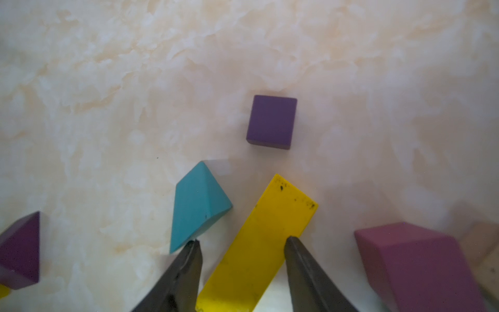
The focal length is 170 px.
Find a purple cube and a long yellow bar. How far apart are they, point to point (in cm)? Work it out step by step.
Purple cube: pixel (274, 109), depth ≈ 11.6 cm
Long yellow bar: pixel (283, 211), depth ≈ 10.1 cm
Difference across the image ≈ 5.8 cm
Depth difference = 11.6 − 10.1 = 1.5 cm
Total distance = √(difference across the image² + depth difference²) = √(5.8² + 1.5²) = 6.0 cm
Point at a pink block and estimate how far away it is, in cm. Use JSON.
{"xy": [420, 276], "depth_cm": 7.3}
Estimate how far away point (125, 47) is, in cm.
18.0
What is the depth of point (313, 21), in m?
0.138
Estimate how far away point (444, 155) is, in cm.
10.2
